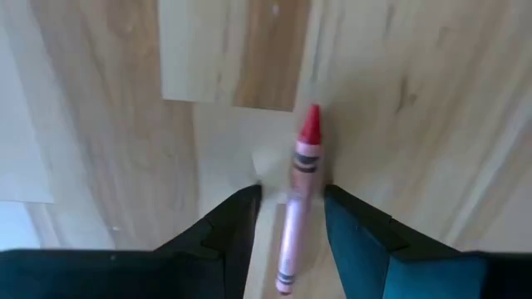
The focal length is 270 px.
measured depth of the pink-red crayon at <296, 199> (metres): 0.10
